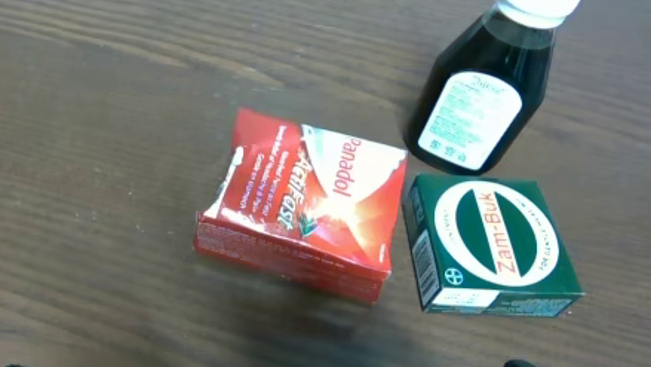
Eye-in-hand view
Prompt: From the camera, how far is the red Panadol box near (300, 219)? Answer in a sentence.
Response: The camera sees the red Panadol box near (300, 219) at a depth of 20.6 cm.

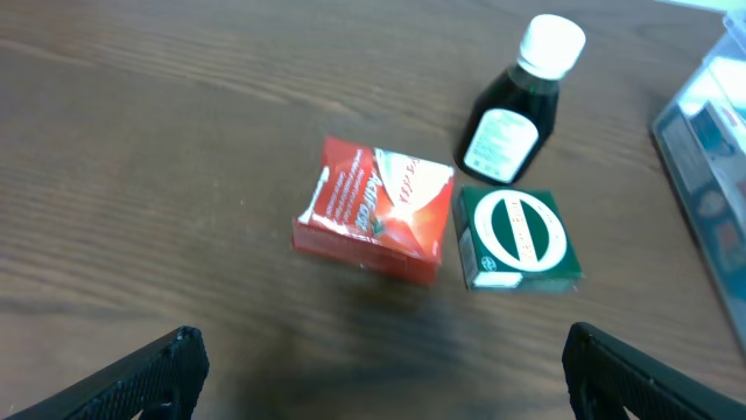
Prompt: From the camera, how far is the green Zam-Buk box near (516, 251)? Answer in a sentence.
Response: The camera sees the green Zam-Buk box near (516, 251) at a depth of 22.0 cm.

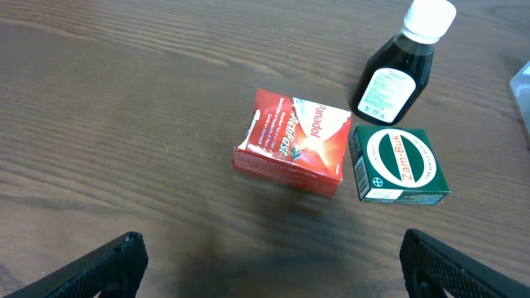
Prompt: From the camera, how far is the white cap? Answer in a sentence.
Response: The camera sees the white cap at a depth of 18.6 cm.

